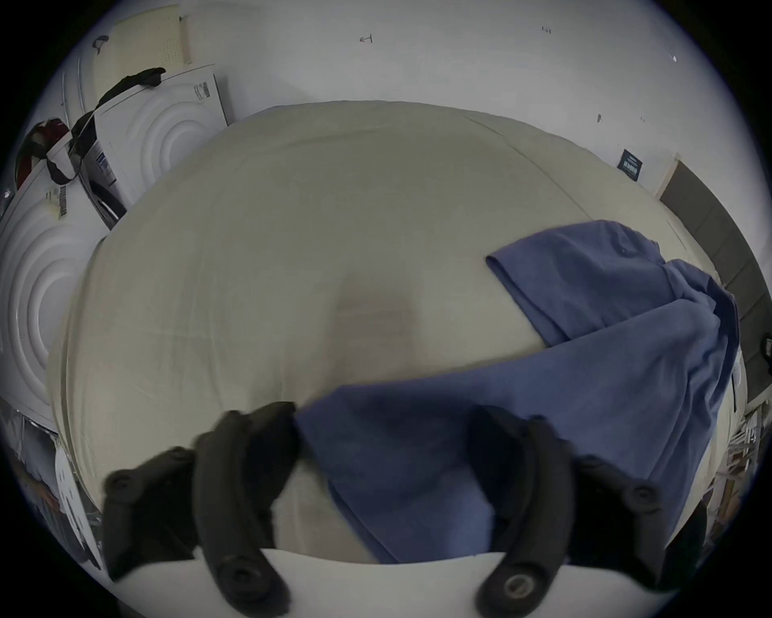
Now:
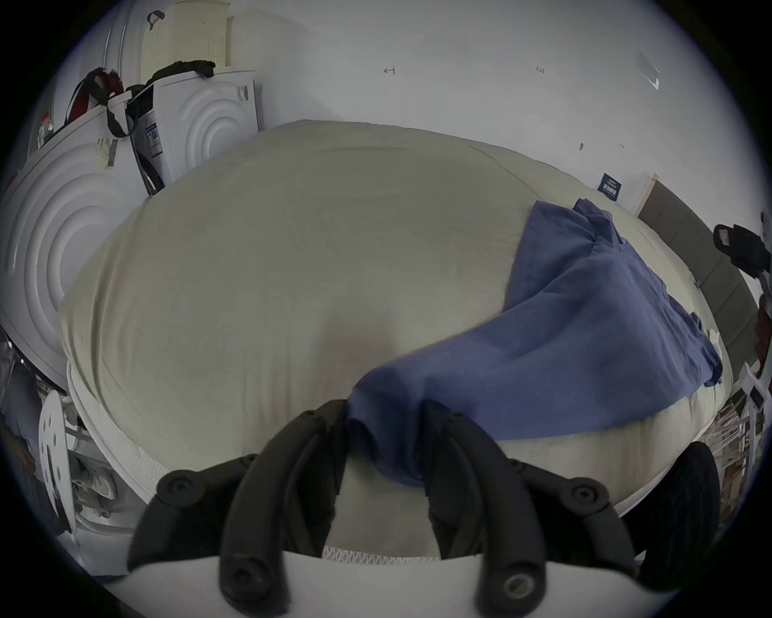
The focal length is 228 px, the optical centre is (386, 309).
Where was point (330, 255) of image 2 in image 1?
[211, 401]
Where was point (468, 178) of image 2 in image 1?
[467, 174]
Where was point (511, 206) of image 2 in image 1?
[535, 224]
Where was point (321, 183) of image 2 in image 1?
[235, 220]
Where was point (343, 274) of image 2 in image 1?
hidden
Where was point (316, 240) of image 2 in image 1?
[198, 363]
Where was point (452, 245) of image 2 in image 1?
[415, 366]
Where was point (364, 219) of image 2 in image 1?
[265, 310]
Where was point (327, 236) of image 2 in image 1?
[212, 354]
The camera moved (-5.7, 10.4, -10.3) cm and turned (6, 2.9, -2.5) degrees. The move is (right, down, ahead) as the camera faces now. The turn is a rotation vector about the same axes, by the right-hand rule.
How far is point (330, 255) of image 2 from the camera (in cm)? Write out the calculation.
Same point in image 1: (211, 401)
Lens distortion: too large to triangulate
Depth by eye ≈ 18.9 cm
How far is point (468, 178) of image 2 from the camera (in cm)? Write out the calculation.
Same point in image 1: (467, 174)
Lens distortion: too large to triangulate
Depth by eye ≈ 33.9 cm
